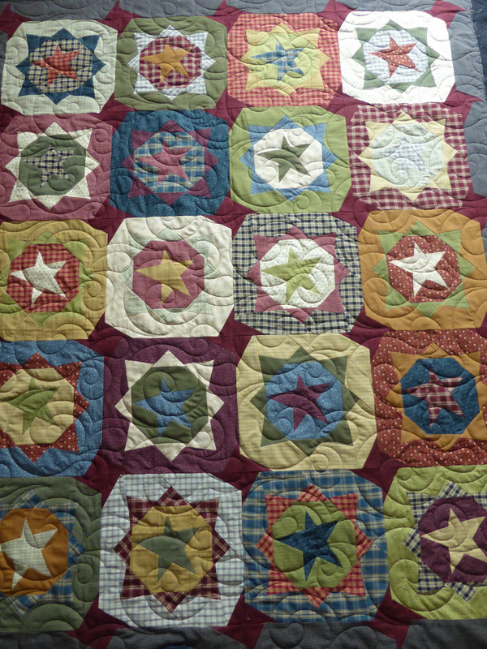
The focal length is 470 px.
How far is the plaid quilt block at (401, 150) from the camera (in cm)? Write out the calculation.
Endpoints: (349, 156), (466, 156)
Physical size ≈ 34.9 cm
Apparent size = 466 - 349 = 117 px
Distance from the camera = focal length × physical size / apparent size = 470 × 34.9 / 117 = 140.2 cm
